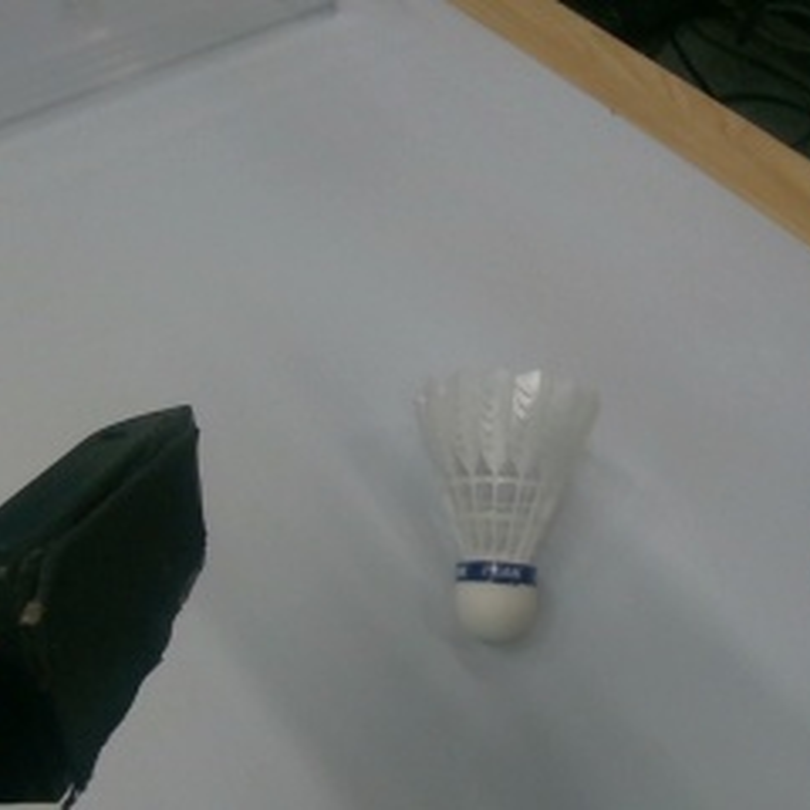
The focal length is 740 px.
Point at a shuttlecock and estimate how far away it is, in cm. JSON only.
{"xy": [501, 497], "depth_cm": 22.5}
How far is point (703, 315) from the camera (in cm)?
32.7
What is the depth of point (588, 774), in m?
0.22
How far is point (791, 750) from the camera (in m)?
0.23
